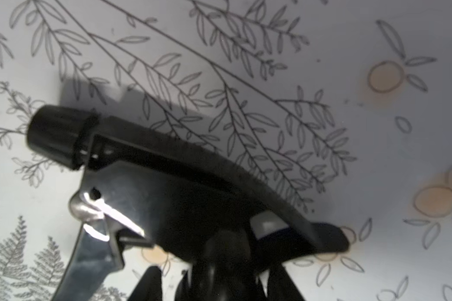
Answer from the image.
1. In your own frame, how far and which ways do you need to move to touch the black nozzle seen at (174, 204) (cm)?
1.1 to the left, 3.1 up, 0.0 forward
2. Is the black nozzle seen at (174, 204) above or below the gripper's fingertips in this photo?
above
